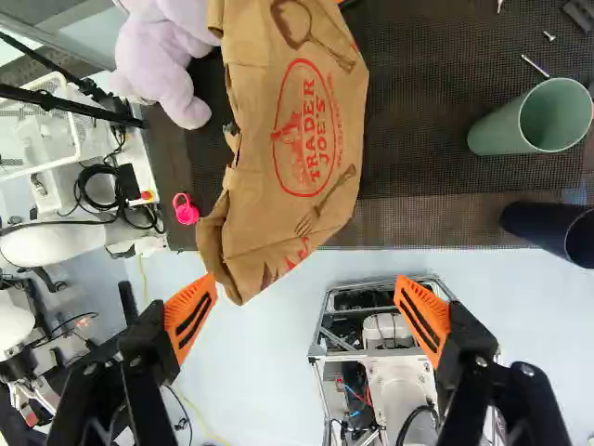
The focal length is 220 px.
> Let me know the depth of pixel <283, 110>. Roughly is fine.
About 27 cm.
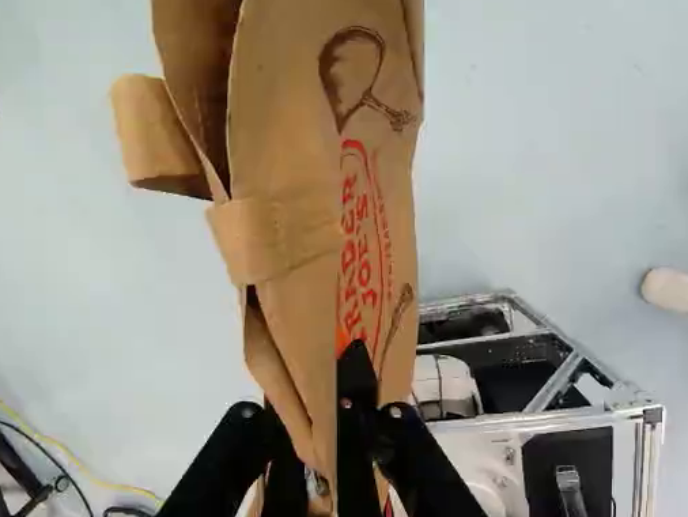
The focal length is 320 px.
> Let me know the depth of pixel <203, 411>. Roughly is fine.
About 120 cm.
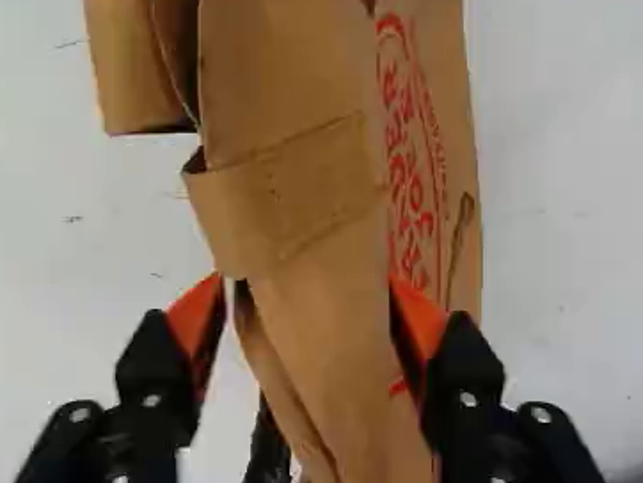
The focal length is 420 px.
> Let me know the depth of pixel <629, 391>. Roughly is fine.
About 47 cm.
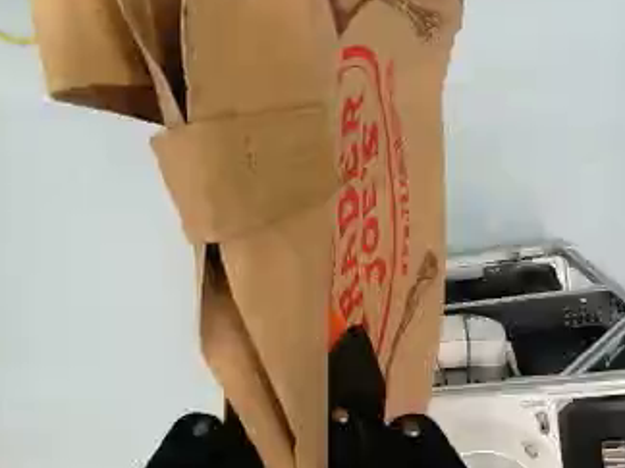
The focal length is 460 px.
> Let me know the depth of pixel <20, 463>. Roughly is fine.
About 156 cm.
